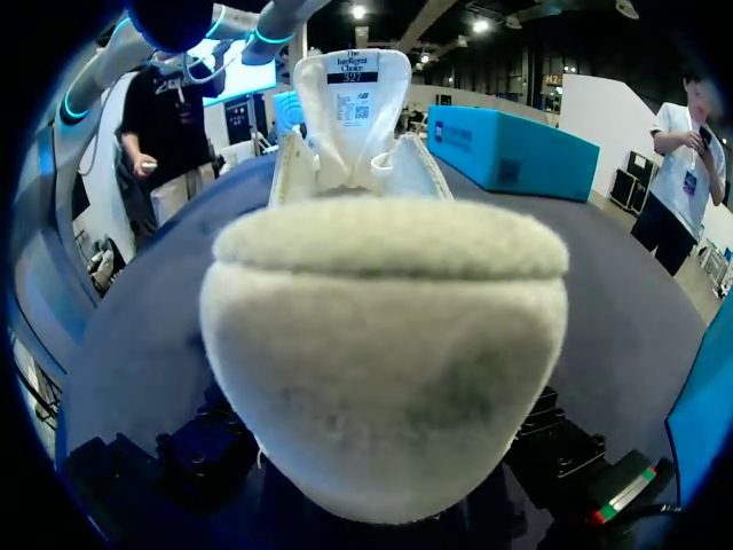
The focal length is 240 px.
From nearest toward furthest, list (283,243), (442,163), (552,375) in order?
(283,243)
(552,375)
(442,163)

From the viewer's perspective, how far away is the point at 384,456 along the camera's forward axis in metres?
0.041

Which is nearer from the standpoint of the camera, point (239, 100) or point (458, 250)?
point (458, 250)

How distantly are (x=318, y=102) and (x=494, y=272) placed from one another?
0.160 meters

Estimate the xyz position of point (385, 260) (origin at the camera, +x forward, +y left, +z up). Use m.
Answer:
(0.033, 0.000, 0.003)

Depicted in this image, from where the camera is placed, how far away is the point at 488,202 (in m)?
0.324

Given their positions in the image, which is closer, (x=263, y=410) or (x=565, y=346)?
(x=263, y=410)

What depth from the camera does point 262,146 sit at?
325.6 cm

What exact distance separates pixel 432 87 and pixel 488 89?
1551 millimetres

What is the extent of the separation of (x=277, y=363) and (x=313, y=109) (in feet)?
0.512

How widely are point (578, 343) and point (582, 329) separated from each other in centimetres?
1.7

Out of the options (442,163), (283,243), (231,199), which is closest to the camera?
(283,243)

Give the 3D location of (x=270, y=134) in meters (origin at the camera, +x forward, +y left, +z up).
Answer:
(3.359, 1.976, 2.608)

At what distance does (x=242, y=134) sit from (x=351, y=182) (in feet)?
16.752

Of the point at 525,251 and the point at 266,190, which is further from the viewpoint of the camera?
the point at 266,190

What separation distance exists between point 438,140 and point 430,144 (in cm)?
6.5

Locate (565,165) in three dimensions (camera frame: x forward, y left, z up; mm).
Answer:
(325, -353, 224)

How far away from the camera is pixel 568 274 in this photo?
0.646 feet

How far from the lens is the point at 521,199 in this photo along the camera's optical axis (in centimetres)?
34.5

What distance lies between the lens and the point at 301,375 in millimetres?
34

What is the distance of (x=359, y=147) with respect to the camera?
0.492ft

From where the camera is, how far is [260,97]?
3.082 m

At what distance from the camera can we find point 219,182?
1.698 ft
